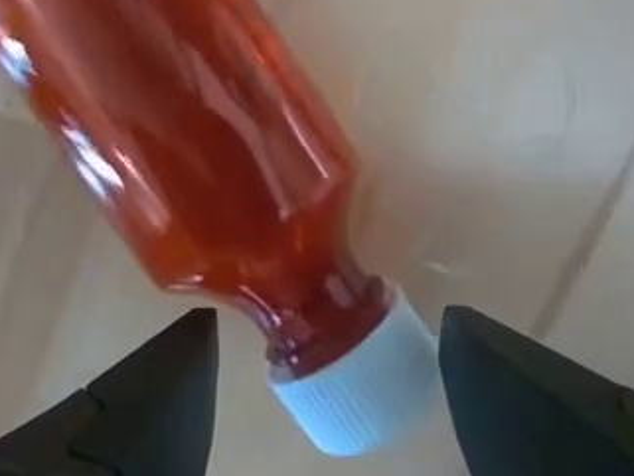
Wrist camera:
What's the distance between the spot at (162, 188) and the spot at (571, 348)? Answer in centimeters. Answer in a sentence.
The distance of the spot at (162, 188) from the spot at (571, 348) is about 9.1 centimeters.
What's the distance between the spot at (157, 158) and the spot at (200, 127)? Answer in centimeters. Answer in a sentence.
The distance of the spot at (157, 158) from the spot at (200, 127) is about 0.9 centimeters.
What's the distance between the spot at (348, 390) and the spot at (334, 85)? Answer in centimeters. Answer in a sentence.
The distance of the spot at (348, 390) from the spot at (334, 85) is about 5.9 centimeters.
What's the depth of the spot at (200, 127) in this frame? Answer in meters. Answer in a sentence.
From the viewpoint of this photo, the spot at (200, 127) is 0.100 meters away.
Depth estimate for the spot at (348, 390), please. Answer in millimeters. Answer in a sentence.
The spot at (348, 390) has a depth from the camera of 111 millimeters.
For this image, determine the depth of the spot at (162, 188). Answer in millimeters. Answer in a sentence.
Looking through the camera, the spot at (162, 188) is about 101 millimeters away.
